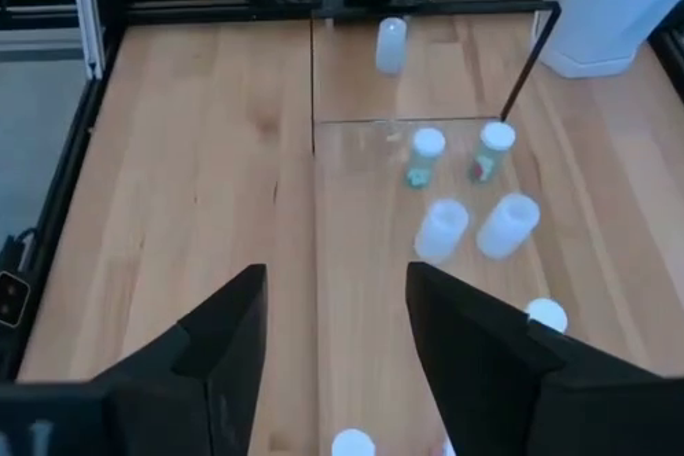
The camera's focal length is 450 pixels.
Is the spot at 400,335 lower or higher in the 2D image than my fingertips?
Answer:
lower
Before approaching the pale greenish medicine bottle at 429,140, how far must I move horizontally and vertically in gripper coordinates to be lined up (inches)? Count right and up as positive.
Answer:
4.0, -1.0
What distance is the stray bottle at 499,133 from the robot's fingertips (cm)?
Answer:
33.0
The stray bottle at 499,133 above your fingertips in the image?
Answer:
yes
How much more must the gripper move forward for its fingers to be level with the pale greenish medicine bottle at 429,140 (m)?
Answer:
0.286
